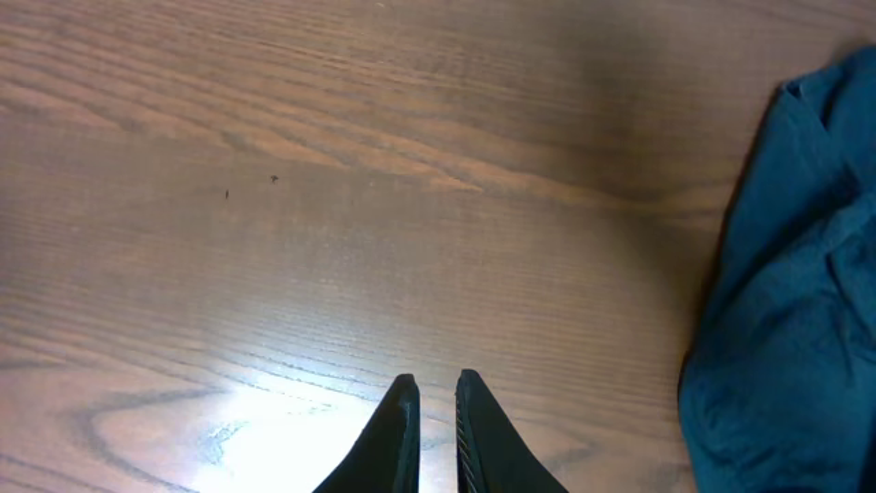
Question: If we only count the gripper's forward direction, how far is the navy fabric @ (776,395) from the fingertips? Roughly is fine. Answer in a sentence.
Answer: Along where the gripper points, the separation between its tips and the navy fabric @ (776,395) is 7 in.

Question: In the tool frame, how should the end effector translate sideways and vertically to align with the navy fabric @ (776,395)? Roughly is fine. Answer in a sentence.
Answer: It's 10 in to the right and 6 in down in the gripper's frame.

